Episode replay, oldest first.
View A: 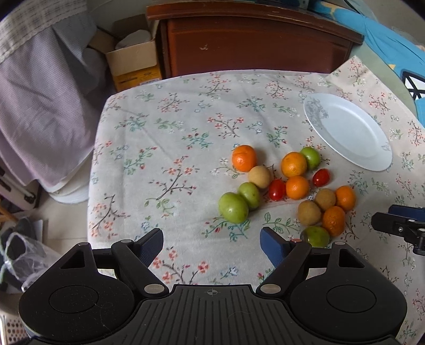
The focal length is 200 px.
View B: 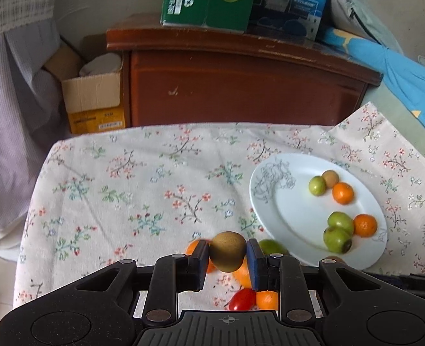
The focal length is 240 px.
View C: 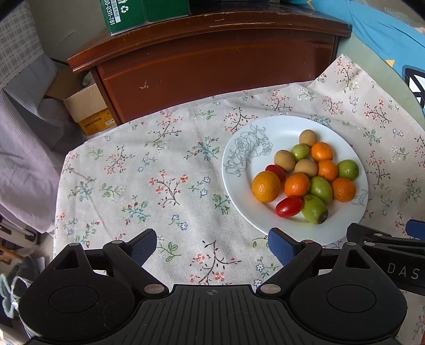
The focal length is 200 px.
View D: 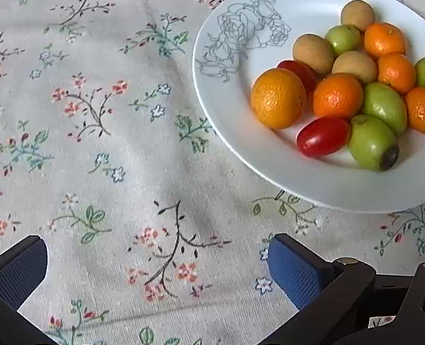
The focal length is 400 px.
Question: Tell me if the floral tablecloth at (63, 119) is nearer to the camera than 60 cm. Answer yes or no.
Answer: yes

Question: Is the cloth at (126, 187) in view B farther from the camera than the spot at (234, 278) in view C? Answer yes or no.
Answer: yes

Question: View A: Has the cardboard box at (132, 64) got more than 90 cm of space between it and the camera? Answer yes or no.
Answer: no

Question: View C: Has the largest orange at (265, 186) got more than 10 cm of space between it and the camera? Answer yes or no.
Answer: yes

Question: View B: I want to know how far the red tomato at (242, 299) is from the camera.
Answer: about 18 cm

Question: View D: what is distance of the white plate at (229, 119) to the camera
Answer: about 23 cm

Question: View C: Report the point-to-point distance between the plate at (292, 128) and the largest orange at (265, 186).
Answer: about 14 cm

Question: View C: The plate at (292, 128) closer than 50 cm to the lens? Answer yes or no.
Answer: yes

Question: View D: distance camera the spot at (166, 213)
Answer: about 22 cm

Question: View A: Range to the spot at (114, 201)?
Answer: about 22 cm

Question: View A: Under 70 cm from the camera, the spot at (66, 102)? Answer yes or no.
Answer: yes

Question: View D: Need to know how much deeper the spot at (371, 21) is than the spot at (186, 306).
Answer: about 7 cm

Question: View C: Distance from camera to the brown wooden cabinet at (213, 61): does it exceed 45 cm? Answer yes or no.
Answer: no

